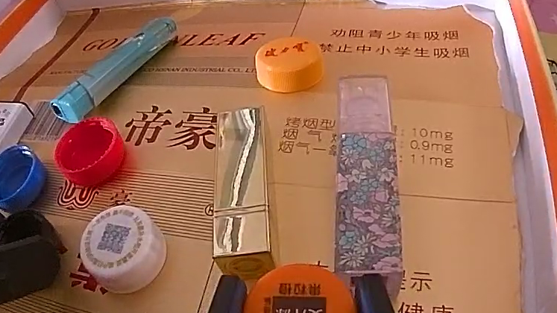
Set the gripper width for the gold box located at column 243, row 219: how wide is it? Answer in a sentence.
Answer: The gold box located at column 243, row 219 is roughly 19 millimetres across.
How far apart, point to point, are the white cap located at column 123, row 249 and the gold box located at column 243, row 219? Reply in plain English.
Answer: Straight-line distance, the white cap located at column 123, row 249 to the gold box located at column 243, row 219: 43 millimetres.
